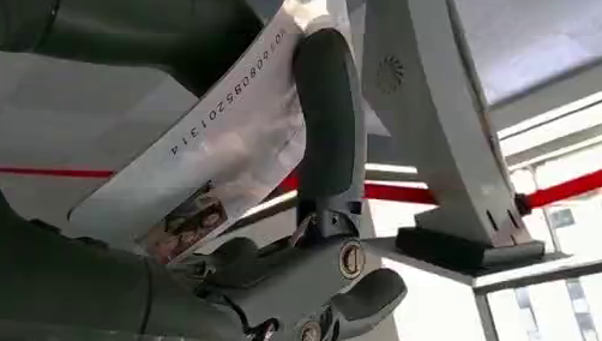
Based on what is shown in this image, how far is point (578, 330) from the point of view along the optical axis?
3292 mm

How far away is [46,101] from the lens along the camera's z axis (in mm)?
2080

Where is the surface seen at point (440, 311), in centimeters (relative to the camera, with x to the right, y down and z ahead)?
(87.6, 88.0, 325.6)

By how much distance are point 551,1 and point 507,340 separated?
2383 millimetres

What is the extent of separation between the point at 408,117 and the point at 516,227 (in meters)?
0.360

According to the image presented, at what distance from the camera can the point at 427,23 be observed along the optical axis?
132.1cm

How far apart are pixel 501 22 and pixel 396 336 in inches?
67.84

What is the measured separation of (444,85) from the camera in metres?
1.271

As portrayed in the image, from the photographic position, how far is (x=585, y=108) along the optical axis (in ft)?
11.010

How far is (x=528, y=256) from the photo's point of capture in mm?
1152

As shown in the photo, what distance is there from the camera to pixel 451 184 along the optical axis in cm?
115.4

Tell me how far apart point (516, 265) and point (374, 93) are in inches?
21.32

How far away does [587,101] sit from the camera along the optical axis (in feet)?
10.503

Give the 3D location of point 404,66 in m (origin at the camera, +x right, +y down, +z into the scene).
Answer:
(0.256, -0.257, 1.268)

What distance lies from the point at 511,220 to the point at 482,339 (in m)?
2.612

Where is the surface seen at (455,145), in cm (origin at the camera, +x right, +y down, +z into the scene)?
(35.4, -5.7, 118.2)

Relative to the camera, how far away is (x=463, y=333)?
131.90 inches
